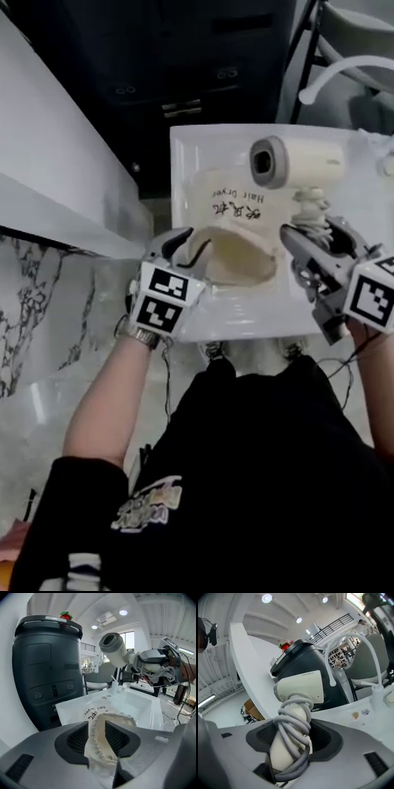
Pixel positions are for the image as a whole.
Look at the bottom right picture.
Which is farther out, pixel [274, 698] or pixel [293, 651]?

pixel [274, 698]

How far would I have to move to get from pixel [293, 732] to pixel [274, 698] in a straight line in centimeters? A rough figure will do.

49

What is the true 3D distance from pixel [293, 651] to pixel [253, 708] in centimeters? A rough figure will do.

156

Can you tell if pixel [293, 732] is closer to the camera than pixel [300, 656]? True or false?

true

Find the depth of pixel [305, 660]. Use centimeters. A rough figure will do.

42

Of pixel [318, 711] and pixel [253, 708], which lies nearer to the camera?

pixel [318, 711]

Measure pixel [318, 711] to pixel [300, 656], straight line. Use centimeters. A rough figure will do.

45

